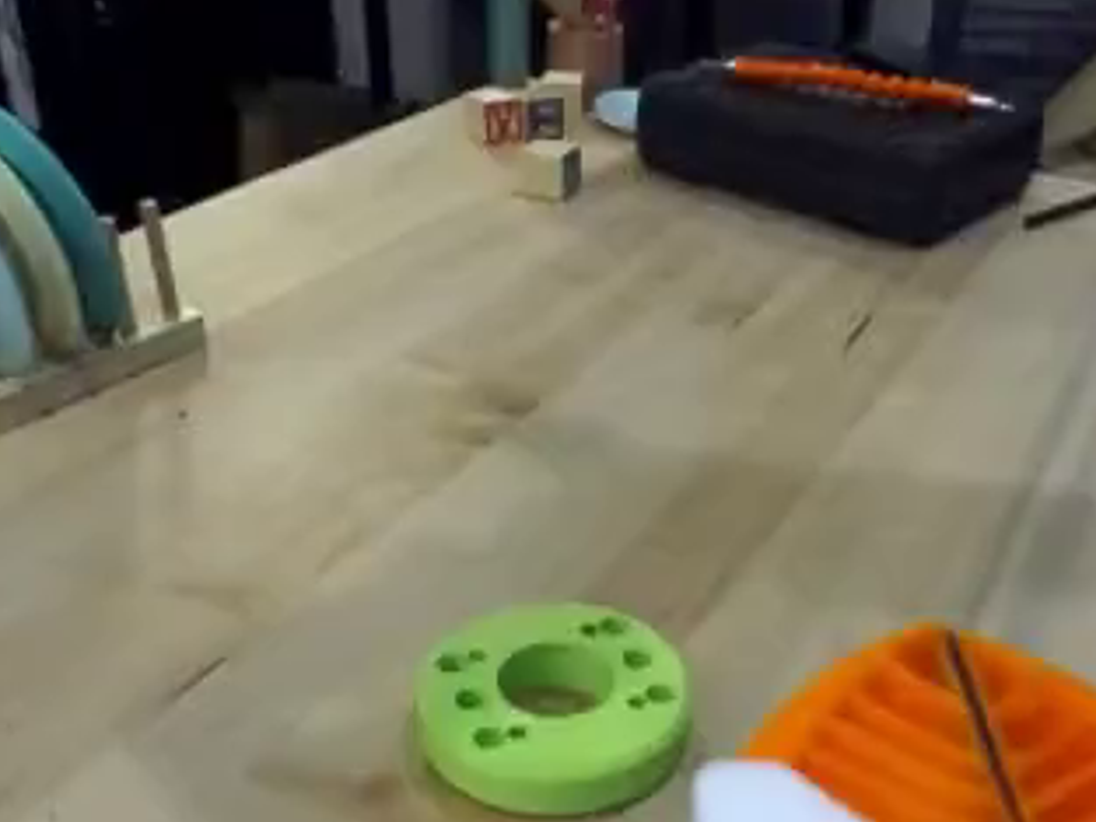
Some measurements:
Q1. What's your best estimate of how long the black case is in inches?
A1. 10

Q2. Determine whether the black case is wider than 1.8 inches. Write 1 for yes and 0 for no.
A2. 1

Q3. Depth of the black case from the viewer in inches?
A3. 30

